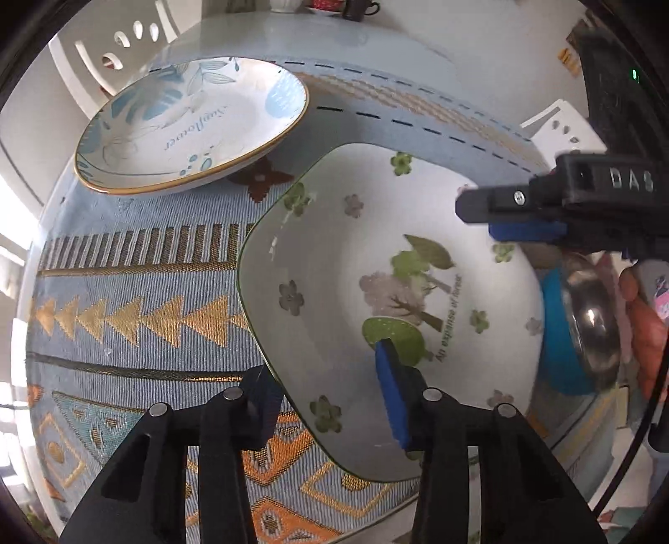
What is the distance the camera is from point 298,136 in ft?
0.593

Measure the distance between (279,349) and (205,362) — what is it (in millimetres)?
43

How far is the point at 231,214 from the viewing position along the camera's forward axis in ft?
0.468

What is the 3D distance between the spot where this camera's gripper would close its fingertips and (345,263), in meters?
0.045

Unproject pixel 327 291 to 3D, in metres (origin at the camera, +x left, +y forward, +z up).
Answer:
(0.002, 0.131, -0.006)

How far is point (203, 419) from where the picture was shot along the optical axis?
0.062 m

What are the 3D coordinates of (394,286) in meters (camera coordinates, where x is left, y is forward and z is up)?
(-0.036, 0.144, -0.004)

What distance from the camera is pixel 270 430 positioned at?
0.077m

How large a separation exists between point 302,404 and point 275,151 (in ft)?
0.538

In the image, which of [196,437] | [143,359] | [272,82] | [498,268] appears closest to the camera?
[196,437]

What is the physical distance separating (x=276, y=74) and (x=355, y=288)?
0.204 meters

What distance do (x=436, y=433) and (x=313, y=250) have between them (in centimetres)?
10.1

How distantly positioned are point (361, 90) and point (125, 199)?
0.264 meters

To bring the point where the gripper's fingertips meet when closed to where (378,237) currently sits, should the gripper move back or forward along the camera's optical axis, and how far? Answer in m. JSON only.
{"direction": "forward", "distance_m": 0.021}

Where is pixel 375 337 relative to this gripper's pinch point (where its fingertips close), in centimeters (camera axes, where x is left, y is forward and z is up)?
(-2.3, 0.1, 0.4)

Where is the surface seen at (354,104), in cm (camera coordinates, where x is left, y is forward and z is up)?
(-2.3, 22.0, 17.9)

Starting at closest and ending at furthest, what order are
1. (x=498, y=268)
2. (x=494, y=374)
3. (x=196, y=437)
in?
1. (x=196, y=437)
2. (x=494, y=374)
3. (x=498, y=268)

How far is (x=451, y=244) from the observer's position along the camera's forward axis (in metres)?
0.160

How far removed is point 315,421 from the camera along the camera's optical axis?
9.4 centimetres

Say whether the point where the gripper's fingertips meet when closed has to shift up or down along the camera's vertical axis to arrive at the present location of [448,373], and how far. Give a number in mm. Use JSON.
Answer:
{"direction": "down", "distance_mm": 20}

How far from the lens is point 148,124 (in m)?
0.148

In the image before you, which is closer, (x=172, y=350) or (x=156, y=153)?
(x=172, y=350)

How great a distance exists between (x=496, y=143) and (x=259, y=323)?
15.67 inches

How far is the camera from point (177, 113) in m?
0.158

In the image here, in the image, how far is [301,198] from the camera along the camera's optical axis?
0.125 meters

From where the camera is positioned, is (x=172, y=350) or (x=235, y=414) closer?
(x=235, y=414)

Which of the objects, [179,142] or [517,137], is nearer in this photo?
[179,142]
